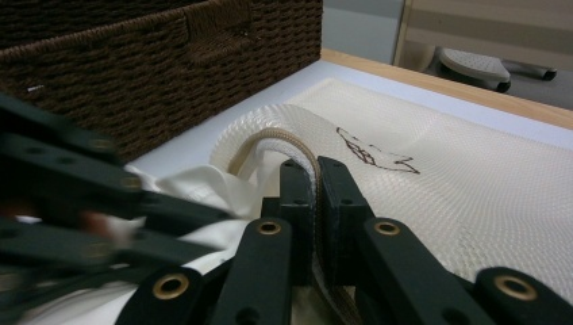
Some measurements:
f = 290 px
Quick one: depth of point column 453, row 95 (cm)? 39 centimetres
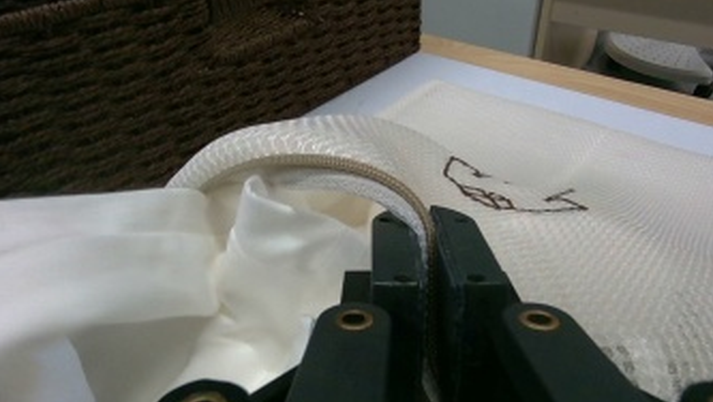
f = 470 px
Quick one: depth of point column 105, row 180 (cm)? 27 centimetres
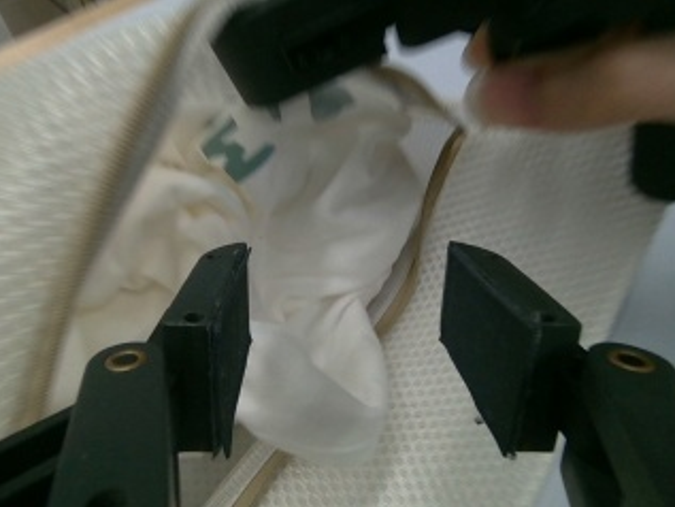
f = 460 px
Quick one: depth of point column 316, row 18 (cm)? 10 centimetres
